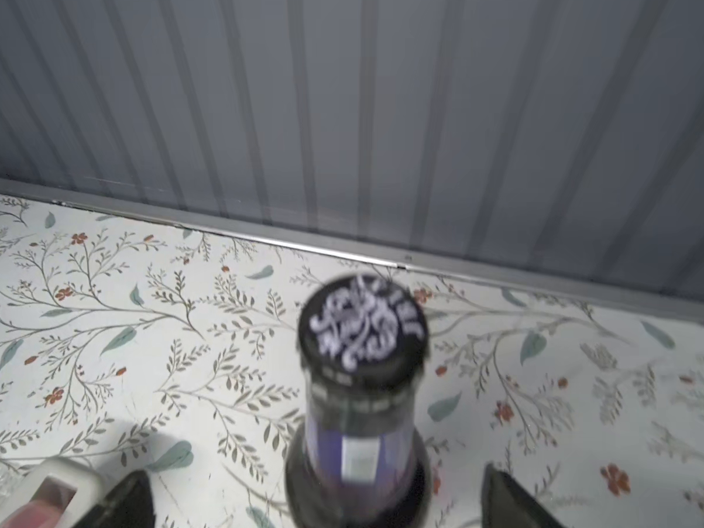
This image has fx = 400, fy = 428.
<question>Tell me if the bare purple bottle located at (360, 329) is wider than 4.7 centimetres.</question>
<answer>No.</answer>
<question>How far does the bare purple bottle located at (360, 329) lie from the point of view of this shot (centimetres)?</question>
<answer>8.1</answer>
